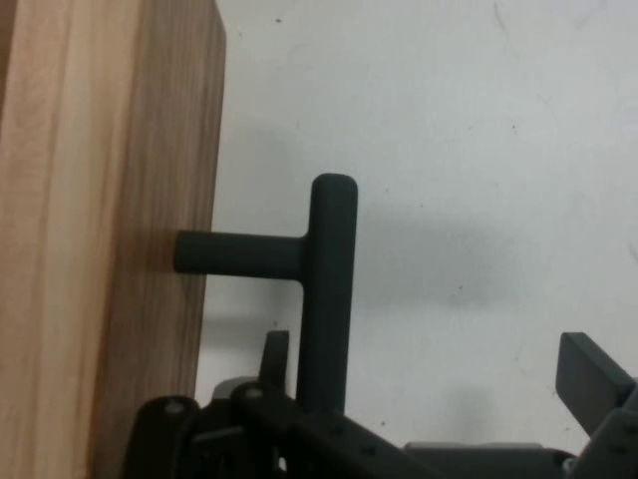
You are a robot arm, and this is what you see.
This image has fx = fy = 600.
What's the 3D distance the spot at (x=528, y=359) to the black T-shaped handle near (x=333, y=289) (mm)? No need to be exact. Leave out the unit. 130
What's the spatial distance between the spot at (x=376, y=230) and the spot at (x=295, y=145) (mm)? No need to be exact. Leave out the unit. 52
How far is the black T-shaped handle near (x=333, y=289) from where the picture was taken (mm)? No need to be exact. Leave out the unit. 159
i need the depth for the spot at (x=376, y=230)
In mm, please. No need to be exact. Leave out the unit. 260
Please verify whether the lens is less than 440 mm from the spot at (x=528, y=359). yes
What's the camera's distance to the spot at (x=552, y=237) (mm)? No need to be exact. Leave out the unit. 258
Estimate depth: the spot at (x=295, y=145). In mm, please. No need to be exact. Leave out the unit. 265
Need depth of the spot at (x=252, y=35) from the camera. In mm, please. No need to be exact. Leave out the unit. 271
